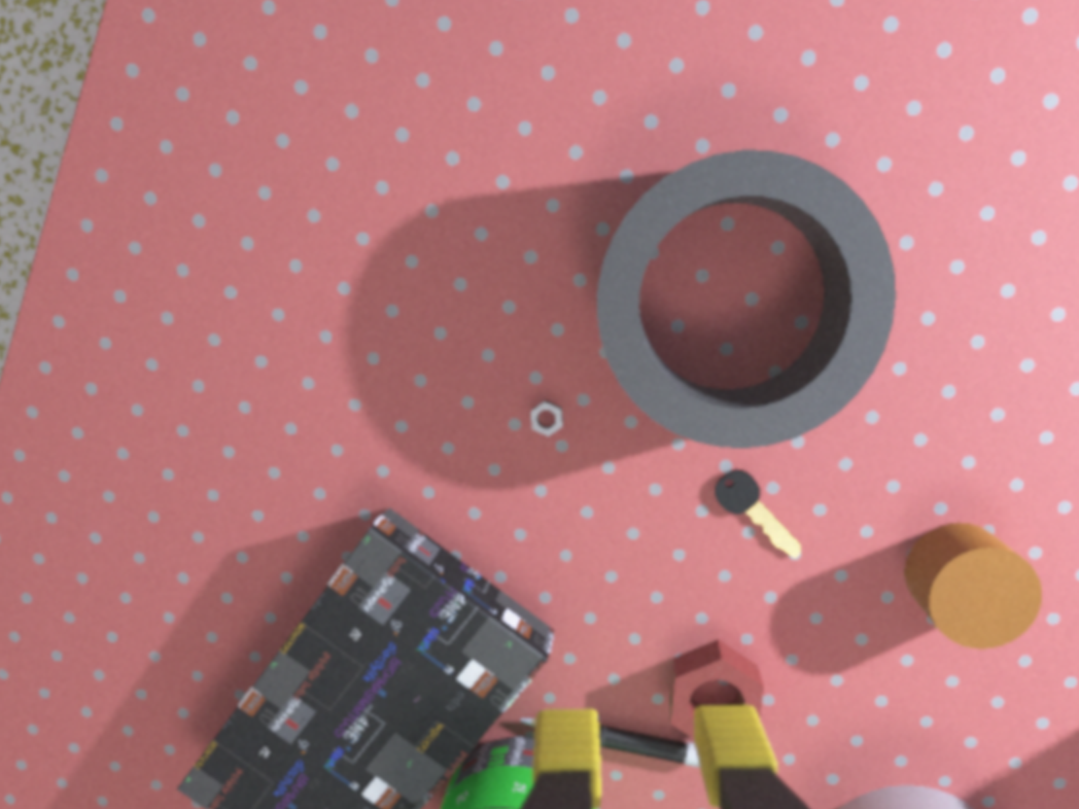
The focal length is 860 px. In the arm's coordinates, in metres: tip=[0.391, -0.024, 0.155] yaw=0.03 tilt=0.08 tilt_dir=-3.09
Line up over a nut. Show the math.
Nut: at (536, 420)
Spot straight below the gripper: (638, 423)
Offset right in the image ≈ -0.044 m
Offset up in the image ≈ 0.003 m
Image right, in the arm's axes = (cos(yaw), sin(yaw)) = (cos(0.03), sin(0.03)) = (1.000, 0.030)
Image up, in the arm's axes = (-sin(yaw), cos(yaw)) = (-0.030, 1.000)
Move = offset right × image right + offset up × image up = -0.044 × (1.000, 0.030) + 0.003 × (-0.030, 1.000) = (-0.044, 0.002) m
Goal = tip + move = (0.391, -0.024) + (-0.044, 0.002) = (0.347, -0.022) m
Distance to move = √((-0.044)² + 0.002²) = 0.044 m
Lined up to begin with (within 0.02 m)? 0.044 ≥ 0.02, so no
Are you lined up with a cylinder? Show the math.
Cylinder: at (972, 585)
Spot straight below the gripper: (638, 423)
Offset right in the image ≈ 0.131 m
Offset up in the image ≈ -0.061 m
Image right, in the arm's axes = (cos(yaw), sin(yaw)) = (cos(0.03), sin(0.03)) = (1.000, 0.030)
Image up, in the arm's axes = (-sin(yaw), cos(yaw)) = (-0.030, 1.000)
Move = offset right × image right + offset up × image up = 0.131 × (1.000, 0.030) + (-0.061) × (-0.030, 1.000) = (0.133, -0.057) m
Goal = tip + move = (0.391, -0.024) + (0.133, -0.057) = (0.524, -0.081) m
Distance to move = √(0.133² + (-0.057)²) = 0.145 m
Lined up (within 0.02 m)? 0.145 ≥ 0.02, so no
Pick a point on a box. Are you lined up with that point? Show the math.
Box: at (369, 707)
Spot straight below the gripper: (638, 423)
Offset right in the image ≈ -0.120 m
Offset up in the image ≈ -0.120 m
Image right, in the arm's axes = (cos(yaw), sin(yaw)) = (cos(0.03), sin(0.03)) = (1.000, 0.030)
Image up, in the arm's axes = (-sin(yaw), cos(yaw)) = (-0.030, 1.000)
Move = offset right × image right + offset up × image up = -0.120 × (1.000, 0.030) + (-0.120) × (-0.030, 1.000) = (-0.116, -0.124) m
Goal = tip + move = (0.391, -0.024) + (-0.116, -0.124) = (0.275, -0.148) m
Distance to move = √((-0.116)² + (-0.124)²) = 0.170 m
Lined up (within 0.02 m)? 0.170 ≥ 0.02, so no
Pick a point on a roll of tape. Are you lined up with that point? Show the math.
Roll of tape: at (837, 332)
Spot straight below the gripper: (638, 423)
Offset right in the image ≈ 0.073 m
Offset up in the image ≈ 0.041 m
Image right, in the arm's axes = (cos(yaw), sin(yaw)) = (cos(0.03), sin(0.03)) = (1.000, 0.030)
Image up, in the arm's axes = (-sin(yaw), cos(yaw)) = (-0.030, 1.000)
Move = offset right × image right + offset up × image up = 0.073 × (1.000, 0.030) + 0.041 × (-0.030, 1.000) = (0.072, 0.043) m
Goal = tip + move = (0.391, -0.024) + (0.072, 0.043) = (0.463, 0.019) m
Distance to move = √(0.072² + 0.043²) = 0.084 m
Lined up (within 0.02 m)? 0.084 ≥ 0.02, so no
